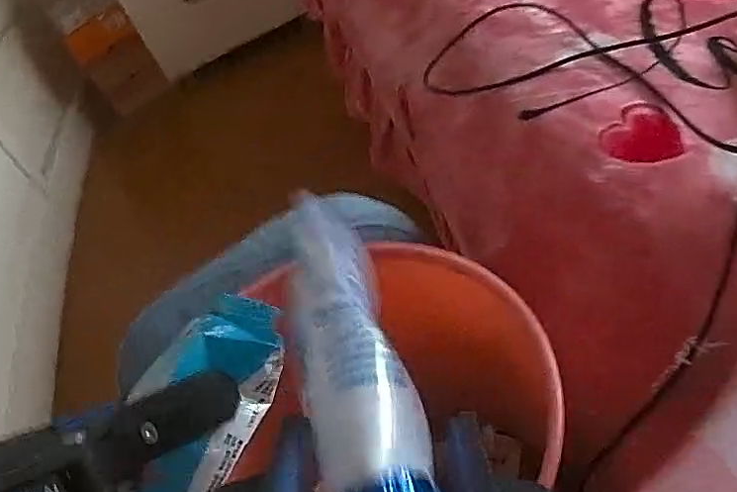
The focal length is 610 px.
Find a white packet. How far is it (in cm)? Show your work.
Location: (364, 398)
Endpoints: (300, 401), (413, 384)
Size in the image = √((413 - 300)² + (401 - 384)²) = 114 px
Physical size ≈ 2.5 cm
Depth = focal length · physical size / size in the image = 610 · 2.5 / 114 = 13.4 cm
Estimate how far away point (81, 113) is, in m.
1.773
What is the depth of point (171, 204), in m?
1.387
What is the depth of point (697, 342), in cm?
25.2
